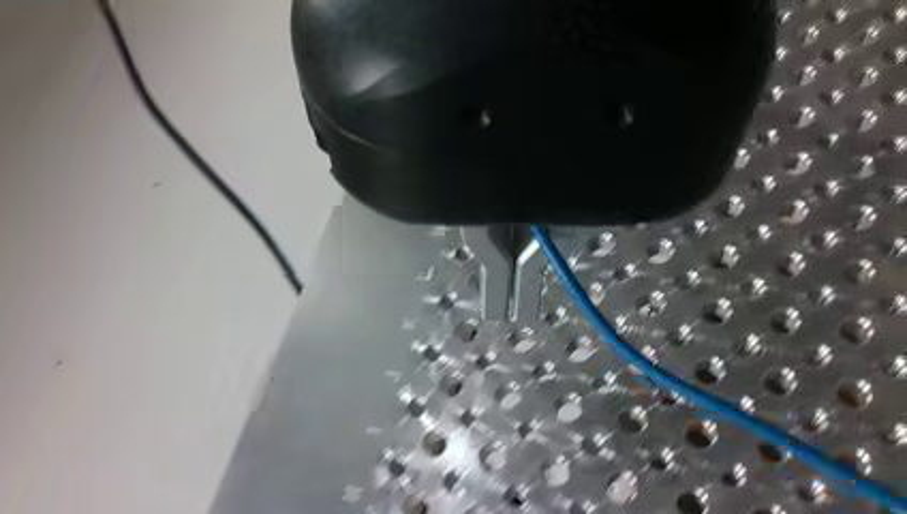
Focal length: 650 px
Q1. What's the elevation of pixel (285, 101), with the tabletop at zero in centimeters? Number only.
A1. 0.0

